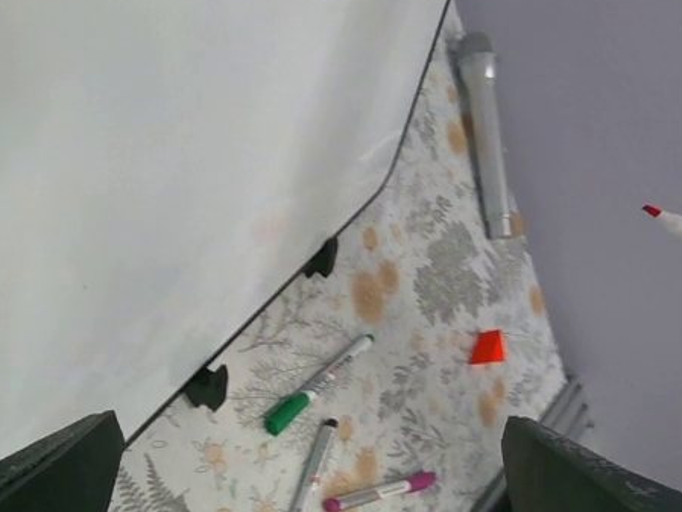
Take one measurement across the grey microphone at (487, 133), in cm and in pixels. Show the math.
Actual size ≈ 23.4 cm
Edge pixels: (472, 32), (503, 238)
Size in pixels = sqrt((503 - 472)^2 + (238 - 32)^2) = 208 px
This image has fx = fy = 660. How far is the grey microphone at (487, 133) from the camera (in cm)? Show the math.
Distance = focal length * actual size / size in pixels = 660 * 23.4 / 208 = 74.2 cm
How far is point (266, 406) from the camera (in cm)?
45.0
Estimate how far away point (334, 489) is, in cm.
49.1
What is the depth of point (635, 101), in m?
0.748
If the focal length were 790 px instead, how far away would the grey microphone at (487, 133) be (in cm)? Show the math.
Distance = focal length * actual size / size in pixels = 790 * 23.4 / 208 = 88.9 cm
